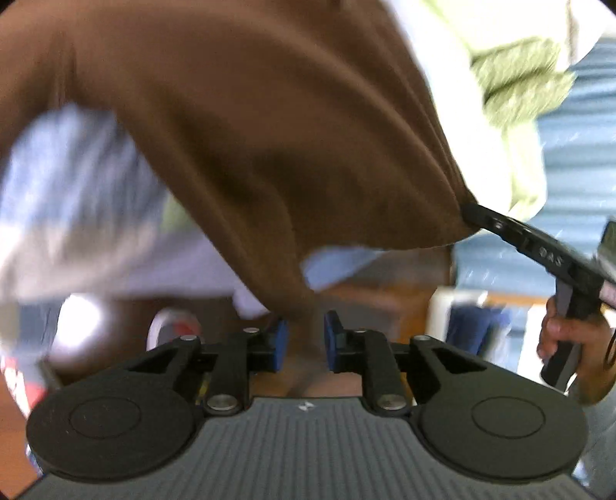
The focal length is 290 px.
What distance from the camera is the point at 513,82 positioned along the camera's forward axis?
58.5 cm

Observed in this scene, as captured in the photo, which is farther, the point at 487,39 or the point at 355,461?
the point at 487,39

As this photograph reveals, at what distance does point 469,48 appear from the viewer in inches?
22.09

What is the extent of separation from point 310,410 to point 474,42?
3.028 ft

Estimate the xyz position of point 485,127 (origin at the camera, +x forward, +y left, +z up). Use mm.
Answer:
(594, -460, 328)

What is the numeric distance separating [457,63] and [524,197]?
81.1cm

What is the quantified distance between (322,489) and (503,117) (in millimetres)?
960

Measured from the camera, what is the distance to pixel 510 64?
21.60 inches

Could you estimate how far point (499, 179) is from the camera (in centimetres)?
71.1

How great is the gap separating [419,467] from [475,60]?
3.202ft

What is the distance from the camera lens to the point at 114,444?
0.04 metres

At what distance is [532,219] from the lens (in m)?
1.02

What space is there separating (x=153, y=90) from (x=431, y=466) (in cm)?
17.0

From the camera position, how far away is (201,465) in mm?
43

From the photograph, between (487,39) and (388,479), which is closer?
(388,479)

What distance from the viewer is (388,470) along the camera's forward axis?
0.04m

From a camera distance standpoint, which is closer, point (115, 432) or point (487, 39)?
point (115, 432)

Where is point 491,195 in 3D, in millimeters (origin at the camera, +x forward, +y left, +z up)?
(664, -500, 157)

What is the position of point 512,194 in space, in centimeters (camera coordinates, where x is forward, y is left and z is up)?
(91.3, -80.5, 23.4)

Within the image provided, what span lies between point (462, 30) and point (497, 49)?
0.467 ft

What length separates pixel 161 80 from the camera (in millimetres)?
108
